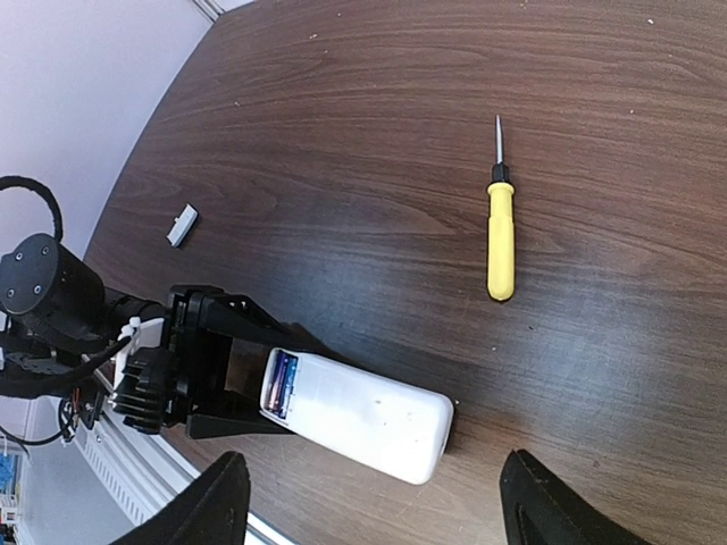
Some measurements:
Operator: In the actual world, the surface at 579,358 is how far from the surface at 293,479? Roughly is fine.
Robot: 22 cm
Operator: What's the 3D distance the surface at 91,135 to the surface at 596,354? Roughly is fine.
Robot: 80 cm
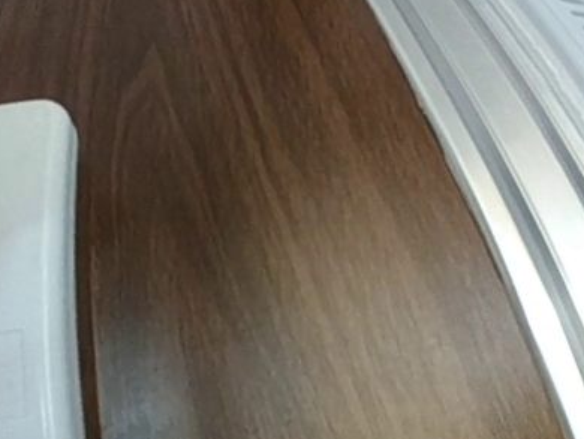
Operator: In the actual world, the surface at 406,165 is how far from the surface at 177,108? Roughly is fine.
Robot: 7 cm
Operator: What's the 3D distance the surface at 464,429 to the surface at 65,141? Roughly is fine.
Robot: 12 cm
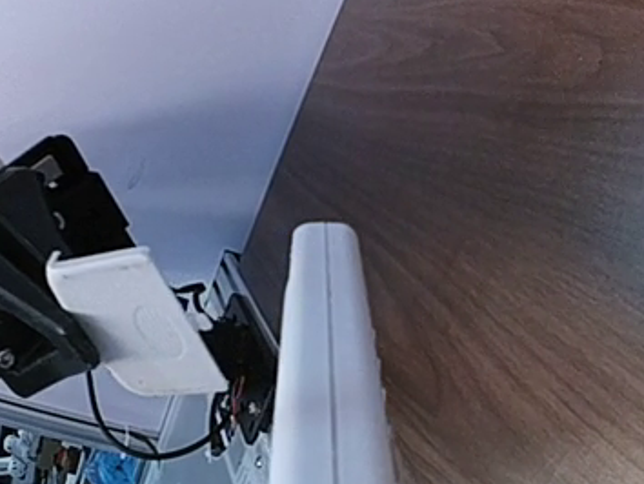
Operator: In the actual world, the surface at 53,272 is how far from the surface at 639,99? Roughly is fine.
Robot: 24 cm
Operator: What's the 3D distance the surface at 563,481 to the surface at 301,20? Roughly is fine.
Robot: 60 cm
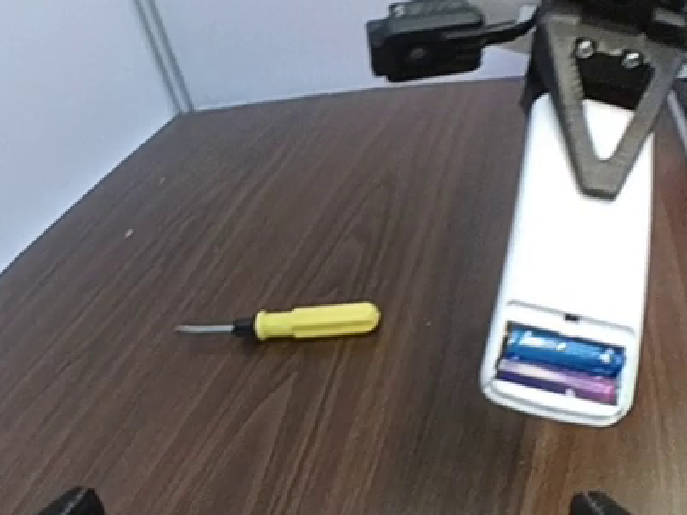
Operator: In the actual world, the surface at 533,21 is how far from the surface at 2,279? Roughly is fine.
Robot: 60 cm
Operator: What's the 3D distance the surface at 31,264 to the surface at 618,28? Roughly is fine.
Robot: 61 cm
